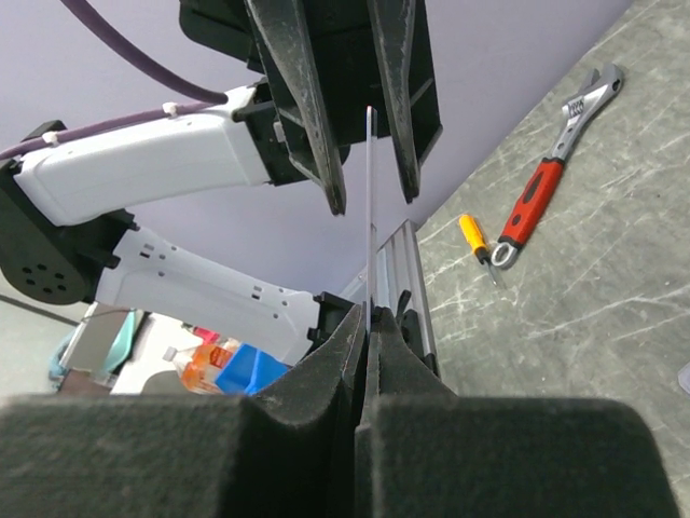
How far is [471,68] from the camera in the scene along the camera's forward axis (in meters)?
0.606

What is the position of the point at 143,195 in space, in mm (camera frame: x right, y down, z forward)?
(-149, -47, 365)

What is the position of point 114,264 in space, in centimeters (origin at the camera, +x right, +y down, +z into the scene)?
(-19.3, 0.5, 41.4)

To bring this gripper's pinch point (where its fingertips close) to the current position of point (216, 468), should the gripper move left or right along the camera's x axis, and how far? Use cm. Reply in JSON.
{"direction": "left", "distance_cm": 1.7}

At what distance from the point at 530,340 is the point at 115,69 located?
60.9 cm

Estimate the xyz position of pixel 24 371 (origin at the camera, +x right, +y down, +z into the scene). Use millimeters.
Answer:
(-1775, 627, 2766)

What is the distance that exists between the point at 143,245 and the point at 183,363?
61.2 cm

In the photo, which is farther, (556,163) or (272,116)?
(556,163)

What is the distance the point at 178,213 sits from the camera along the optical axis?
759mm

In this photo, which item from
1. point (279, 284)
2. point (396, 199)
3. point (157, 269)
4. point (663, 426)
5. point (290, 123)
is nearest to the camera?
point (290, 123)

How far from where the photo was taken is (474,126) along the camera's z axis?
0.656 m

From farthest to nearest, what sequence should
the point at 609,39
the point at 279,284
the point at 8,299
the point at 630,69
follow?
the point at 8,299 → the point at 279,284 → the point at 609,39 → the point at 630,69

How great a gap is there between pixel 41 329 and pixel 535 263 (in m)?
3.182

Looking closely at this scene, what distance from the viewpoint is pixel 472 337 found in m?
0.496

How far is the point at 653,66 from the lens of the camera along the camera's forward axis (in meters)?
0.442

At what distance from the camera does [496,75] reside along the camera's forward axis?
0.610 meters

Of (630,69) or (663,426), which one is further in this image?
(630,69)

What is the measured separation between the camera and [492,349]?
18.20 inches

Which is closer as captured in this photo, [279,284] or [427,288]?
[427,288]

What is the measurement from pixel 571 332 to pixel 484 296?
133mm

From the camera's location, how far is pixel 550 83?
61.3 cm

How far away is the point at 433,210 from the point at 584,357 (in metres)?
0.418

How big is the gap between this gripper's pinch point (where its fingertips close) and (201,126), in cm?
23.1

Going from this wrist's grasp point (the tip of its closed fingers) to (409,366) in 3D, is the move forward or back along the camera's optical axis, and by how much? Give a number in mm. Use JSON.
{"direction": "back", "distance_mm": 58}

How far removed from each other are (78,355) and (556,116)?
961 mm

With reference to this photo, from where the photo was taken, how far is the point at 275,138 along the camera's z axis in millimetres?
319

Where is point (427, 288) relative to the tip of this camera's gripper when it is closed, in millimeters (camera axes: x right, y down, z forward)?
(103, 22, 473)
